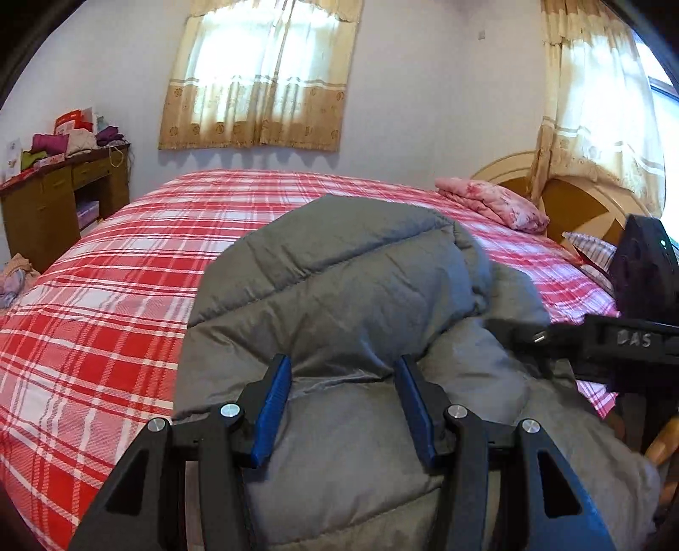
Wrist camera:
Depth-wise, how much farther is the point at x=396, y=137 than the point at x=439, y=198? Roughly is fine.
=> 0.8 meters
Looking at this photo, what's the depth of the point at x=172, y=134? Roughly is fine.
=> 1.4 meters
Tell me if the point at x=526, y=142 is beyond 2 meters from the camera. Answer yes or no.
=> no
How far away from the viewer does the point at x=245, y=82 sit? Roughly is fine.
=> 1.3 meters
